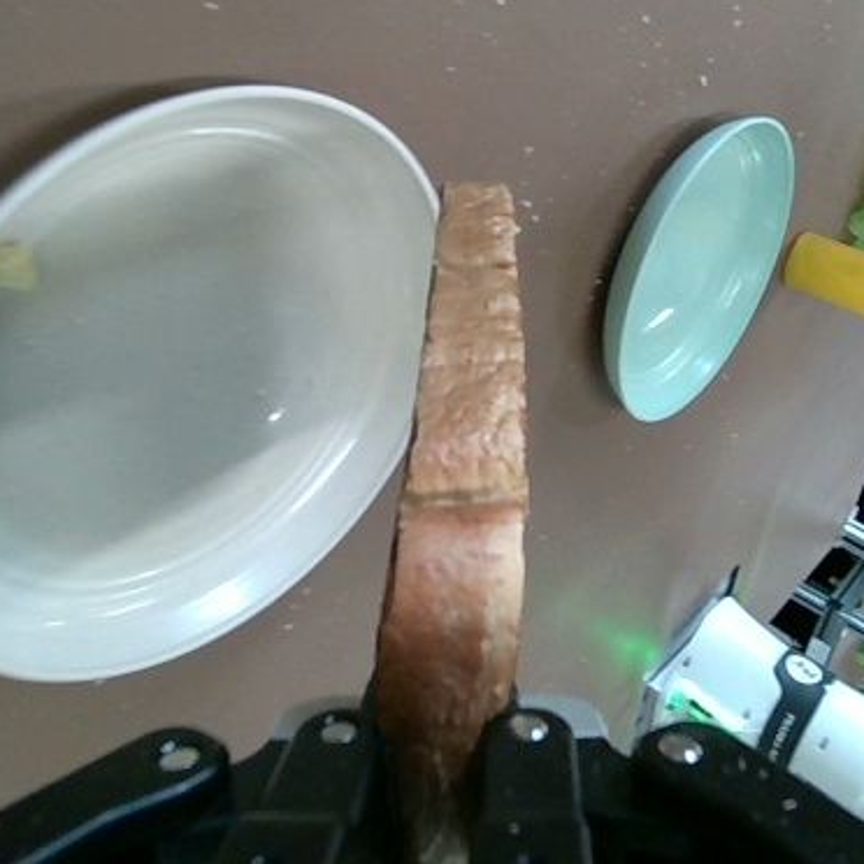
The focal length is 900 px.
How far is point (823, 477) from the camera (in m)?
1.281
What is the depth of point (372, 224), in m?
0.330
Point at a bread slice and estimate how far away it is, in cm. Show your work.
Position in the image: (463, 519)
Edge pixels: (395, 516), (522, 528)
Size in pixels = √((522 − 395)² + (528 − 516)²) = 128 px
Actual size ≈ 1.8 cm
Depth = focal length × actual size / size in pixels = 900 × 1.8 / 128 = 12.7 cm
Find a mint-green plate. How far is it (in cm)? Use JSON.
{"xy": [695, 275], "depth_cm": 59.8}
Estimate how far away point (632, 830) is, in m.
0.105
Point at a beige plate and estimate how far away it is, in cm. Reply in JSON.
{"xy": [126, 379], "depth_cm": 27.2}
